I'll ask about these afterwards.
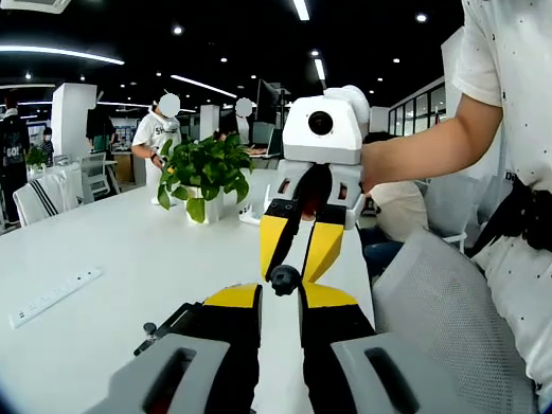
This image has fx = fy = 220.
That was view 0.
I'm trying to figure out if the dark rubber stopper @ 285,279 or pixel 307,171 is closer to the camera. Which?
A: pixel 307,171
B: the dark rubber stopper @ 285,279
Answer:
B
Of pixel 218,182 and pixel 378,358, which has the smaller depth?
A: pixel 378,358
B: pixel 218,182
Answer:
A
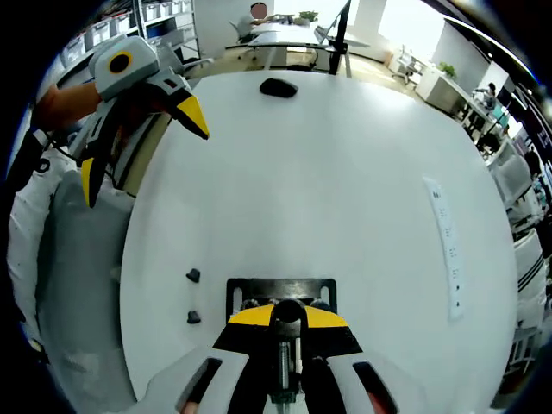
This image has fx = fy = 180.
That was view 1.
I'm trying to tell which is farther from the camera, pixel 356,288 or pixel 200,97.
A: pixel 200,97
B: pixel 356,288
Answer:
A
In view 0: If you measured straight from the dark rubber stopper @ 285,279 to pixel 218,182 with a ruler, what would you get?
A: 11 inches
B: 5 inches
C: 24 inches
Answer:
C
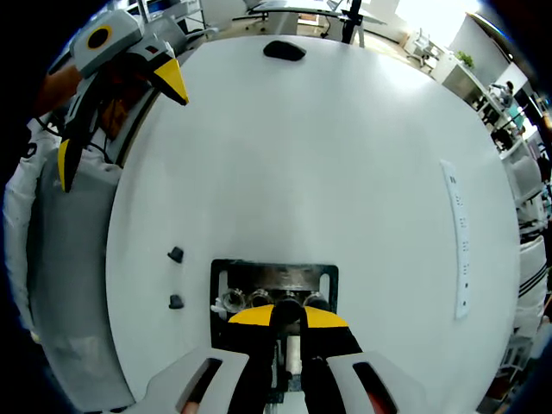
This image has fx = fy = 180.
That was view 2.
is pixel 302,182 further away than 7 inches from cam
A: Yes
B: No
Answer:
A
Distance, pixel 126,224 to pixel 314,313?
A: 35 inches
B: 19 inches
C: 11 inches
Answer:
C
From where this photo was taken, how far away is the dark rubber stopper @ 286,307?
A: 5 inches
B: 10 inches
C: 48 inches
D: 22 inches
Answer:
A
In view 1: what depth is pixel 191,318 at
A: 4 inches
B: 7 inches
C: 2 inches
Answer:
B
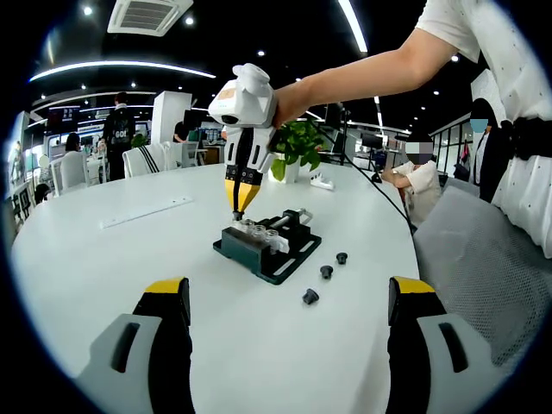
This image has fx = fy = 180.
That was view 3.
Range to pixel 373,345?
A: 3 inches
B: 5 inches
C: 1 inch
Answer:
B
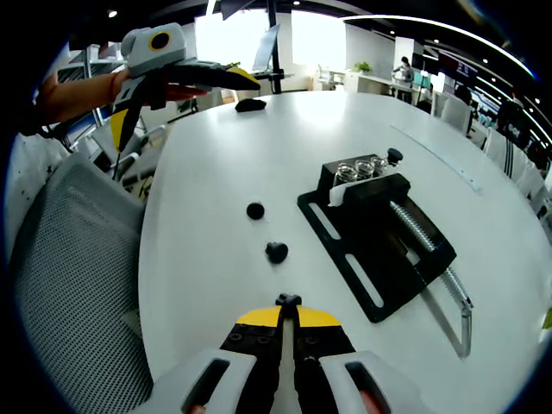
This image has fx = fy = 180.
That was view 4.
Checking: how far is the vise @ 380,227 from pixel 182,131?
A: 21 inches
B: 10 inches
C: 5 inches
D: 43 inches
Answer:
A
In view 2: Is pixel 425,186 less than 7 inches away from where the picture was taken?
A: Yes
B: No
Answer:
B
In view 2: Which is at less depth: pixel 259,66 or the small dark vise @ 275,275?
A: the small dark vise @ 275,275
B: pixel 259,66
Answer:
A
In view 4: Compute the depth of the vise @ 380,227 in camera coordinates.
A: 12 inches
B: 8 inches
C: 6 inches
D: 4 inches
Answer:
C
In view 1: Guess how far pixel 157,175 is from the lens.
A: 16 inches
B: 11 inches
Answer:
B
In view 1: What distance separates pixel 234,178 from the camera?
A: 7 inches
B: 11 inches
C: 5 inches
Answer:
B
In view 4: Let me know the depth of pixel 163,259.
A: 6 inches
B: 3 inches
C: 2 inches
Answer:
A
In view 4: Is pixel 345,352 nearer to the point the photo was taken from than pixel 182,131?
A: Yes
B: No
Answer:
A
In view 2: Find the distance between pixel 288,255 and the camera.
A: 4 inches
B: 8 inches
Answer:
B
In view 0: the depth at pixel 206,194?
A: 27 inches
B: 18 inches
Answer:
A
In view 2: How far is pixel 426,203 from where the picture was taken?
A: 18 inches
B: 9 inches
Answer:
B
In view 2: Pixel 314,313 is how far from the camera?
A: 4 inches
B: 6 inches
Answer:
A
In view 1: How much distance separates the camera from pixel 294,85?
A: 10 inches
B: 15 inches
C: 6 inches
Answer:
B
